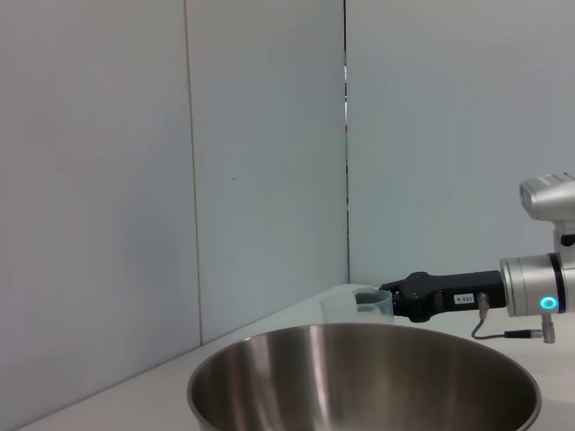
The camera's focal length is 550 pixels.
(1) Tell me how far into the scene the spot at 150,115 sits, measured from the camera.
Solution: roughly 24 inches
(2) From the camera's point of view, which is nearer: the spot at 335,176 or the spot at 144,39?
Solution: the spot at 144,39
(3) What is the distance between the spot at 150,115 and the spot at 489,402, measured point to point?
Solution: roughly 17 inches
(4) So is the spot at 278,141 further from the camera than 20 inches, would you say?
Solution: yep
